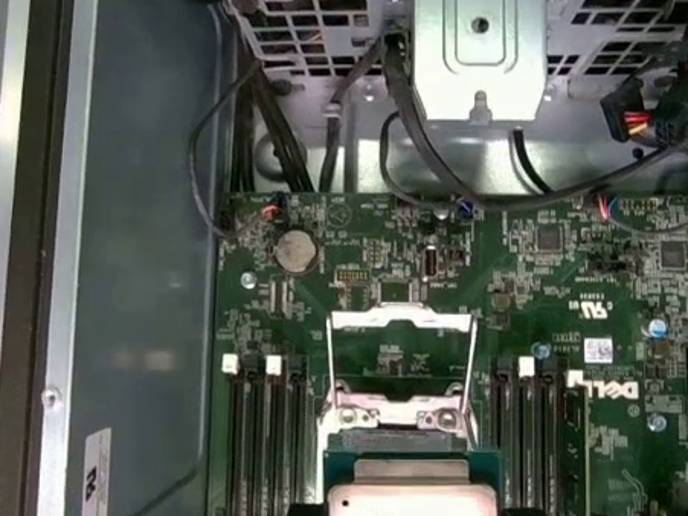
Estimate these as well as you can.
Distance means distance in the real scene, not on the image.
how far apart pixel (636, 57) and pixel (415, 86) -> approx. 13.2 cm
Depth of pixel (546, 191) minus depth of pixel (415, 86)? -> approx. 7.7 cm
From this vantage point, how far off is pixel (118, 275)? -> approx. 19.4 cm
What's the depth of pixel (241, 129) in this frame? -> approx. 32.3 cm
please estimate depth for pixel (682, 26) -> approx. 24.9 cm
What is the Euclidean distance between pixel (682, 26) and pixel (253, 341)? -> approx. 23.6 cm
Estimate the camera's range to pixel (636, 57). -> approx. 28.1 cm
